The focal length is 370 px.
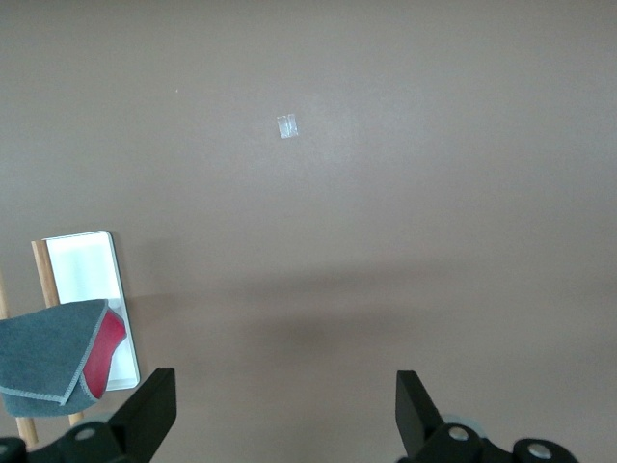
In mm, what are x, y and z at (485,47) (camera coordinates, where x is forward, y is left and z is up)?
(487, -229, 247)

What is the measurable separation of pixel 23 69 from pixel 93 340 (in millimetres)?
391

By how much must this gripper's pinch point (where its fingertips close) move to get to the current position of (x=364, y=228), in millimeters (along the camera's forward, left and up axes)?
(357, -85, 73)

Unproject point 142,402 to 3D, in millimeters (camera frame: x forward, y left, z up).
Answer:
(121, 55, -55)

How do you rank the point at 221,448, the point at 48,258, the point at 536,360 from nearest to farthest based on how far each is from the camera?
the point at 48,258 → the point at 536,360 → the point at 221,448

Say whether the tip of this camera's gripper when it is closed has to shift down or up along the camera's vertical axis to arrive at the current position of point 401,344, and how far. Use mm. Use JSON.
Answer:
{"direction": "down", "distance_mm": 95}

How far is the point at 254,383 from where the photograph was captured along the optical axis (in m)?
0.56

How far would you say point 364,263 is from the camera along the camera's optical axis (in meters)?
0.53

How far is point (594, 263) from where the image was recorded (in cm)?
51.0

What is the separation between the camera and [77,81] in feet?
1.71

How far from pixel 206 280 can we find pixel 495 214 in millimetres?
416

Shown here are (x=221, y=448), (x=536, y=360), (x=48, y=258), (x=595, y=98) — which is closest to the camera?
(x=48, y=258)

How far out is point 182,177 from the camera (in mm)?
527

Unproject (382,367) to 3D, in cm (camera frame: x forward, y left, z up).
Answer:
(54.2, -10.3, -19.2)

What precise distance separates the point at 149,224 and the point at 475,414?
0.55 metres

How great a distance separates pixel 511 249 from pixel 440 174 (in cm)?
14.5

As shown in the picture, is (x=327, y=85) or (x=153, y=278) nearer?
(x=327, y=85)

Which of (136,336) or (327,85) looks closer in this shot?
(327,85)

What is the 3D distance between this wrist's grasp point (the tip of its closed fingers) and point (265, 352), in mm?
404

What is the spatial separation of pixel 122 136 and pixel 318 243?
31.6 cm

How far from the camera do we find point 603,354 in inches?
20.60

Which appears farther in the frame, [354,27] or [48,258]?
[354,27]

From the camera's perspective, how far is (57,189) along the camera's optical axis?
1.771 feet

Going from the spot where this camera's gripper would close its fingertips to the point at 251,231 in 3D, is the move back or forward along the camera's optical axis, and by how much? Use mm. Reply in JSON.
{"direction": "forward", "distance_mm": 366}

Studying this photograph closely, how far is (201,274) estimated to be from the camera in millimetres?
541

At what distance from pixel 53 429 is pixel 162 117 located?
1.677 ft

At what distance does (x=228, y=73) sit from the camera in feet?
1.67
